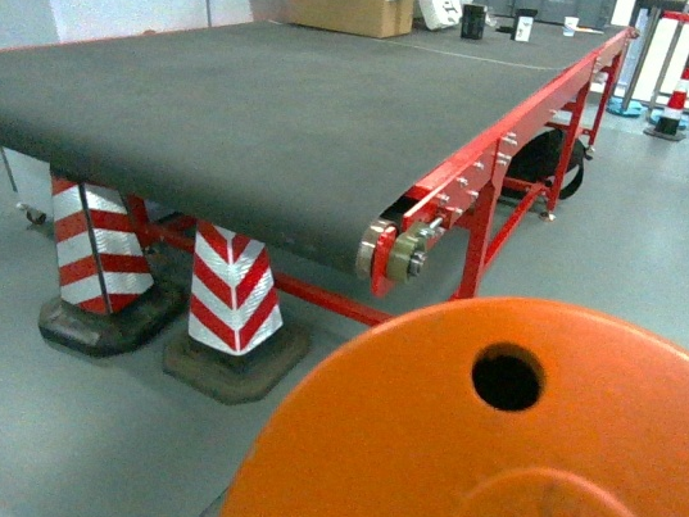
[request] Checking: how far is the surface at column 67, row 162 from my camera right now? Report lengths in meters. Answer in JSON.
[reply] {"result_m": 0.975}
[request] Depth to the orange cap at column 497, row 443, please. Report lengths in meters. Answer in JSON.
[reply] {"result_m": 0.075}
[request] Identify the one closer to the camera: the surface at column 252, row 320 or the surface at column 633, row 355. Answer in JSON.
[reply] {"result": "surface at column 633, row 355"}
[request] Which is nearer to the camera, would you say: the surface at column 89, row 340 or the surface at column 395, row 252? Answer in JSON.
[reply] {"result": "surface at column 395, row 252"}
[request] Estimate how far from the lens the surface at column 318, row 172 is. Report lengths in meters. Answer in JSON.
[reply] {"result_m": 0.831}
